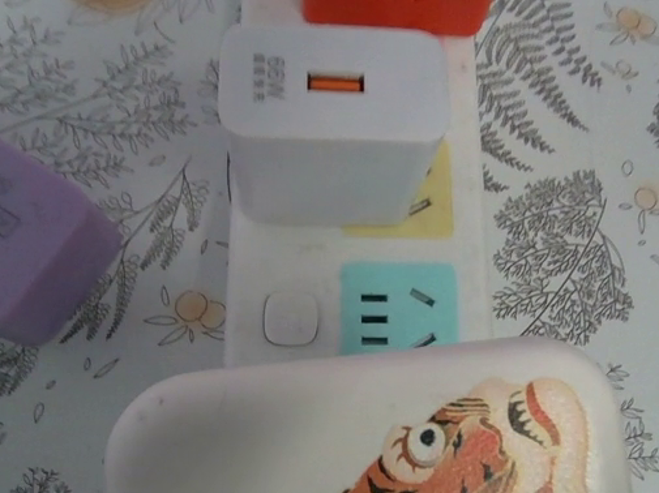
Input: Find the true width of the white USB charger seen at column 332, row 90.
Output: Approximately 4.8 centimeters
Input: please estimate depth for the white USB charger seen at column 332, row 90
Output: Approximately 12.3 centimeters
Input: i need the depth for the white power strip seen at column 351, row 290
Output: Approximately 16.3 centimeters
